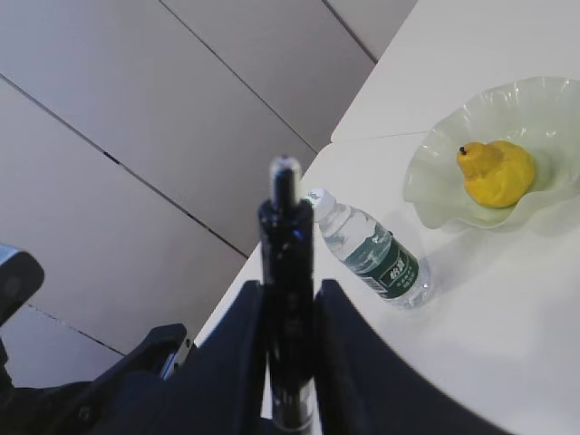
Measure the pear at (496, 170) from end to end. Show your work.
Physical span ≈ 7.3 cm
Edge pixels: (495, 141), (499, 208)
Span in the image = √((499 − 495)² + (208 − 141)²) = 67 px
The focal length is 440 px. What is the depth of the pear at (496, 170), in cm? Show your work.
Distance from the camera = focal length × physical span ÷ span in the image = 440 × 7.3 ÷ 67 = 47.9 cm
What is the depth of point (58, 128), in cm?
99.0
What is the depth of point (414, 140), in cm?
71.9
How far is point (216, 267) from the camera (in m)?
1.20
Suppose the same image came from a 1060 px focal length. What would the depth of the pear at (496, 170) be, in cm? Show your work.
Distance from the camera = focal length × physical span ÷ span in the image = 1060 × 7.3 ÷ 67 = 115.5 cm
